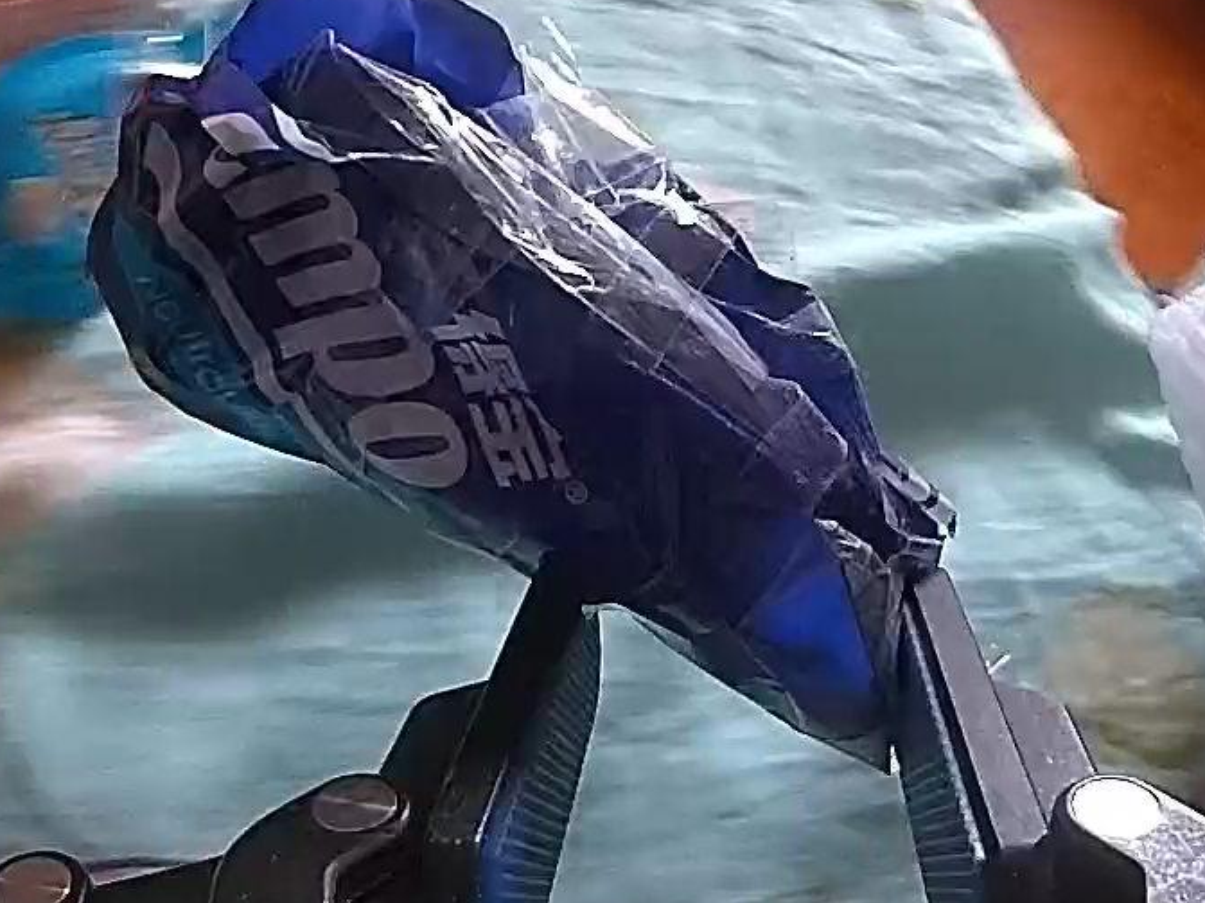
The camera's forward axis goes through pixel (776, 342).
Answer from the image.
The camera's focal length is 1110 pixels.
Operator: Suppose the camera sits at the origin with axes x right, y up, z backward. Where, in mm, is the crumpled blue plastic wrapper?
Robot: (-19, 1, -92)
